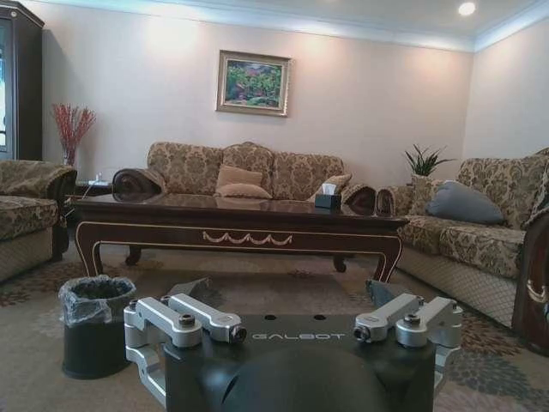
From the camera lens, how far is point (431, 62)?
3.974 meters

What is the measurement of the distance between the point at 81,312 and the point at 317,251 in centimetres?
112.6

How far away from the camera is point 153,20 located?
3.568m

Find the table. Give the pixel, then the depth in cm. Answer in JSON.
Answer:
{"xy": [241, 229], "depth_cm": 171.9}

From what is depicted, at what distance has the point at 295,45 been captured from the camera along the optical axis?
3.767m

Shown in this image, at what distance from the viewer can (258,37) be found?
3.714m

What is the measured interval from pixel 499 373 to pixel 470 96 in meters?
3.732

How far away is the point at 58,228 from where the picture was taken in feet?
7.464

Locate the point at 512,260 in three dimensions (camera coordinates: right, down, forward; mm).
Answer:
(1141, 247, 1565)

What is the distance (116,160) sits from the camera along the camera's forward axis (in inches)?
144.14

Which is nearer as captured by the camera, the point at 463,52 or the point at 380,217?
the point at 380,217

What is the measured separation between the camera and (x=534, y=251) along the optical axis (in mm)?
1440

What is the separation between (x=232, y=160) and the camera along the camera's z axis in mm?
3527

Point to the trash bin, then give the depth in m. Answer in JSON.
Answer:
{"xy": [95, 323], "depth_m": 1.048}

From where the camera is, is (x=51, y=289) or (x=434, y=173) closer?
(x=51, y=289)

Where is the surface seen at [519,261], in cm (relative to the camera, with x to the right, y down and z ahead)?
(115.7, 24.7, 154.4)

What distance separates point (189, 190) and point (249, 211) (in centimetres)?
178.9

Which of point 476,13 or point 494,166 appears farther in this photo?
point 476,13

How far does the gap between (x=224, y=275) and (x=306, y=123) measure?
7.365ft
